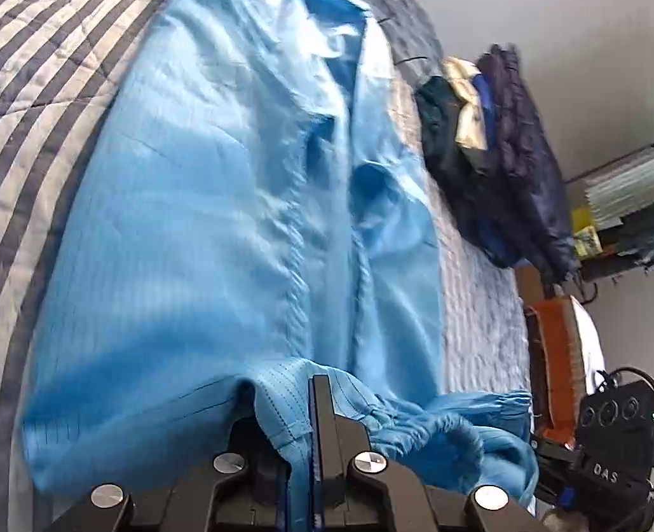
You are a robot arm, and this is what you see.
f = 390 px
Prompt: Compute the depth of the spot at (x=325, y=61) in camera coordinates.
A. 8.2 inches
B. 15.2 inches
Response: B

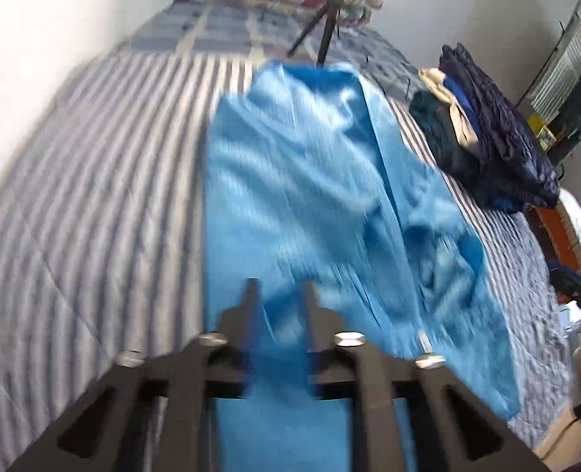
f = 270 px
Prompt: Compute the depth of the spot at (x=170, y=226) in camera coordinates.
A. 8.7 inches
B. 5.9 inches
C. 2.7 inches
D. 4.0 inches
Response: A

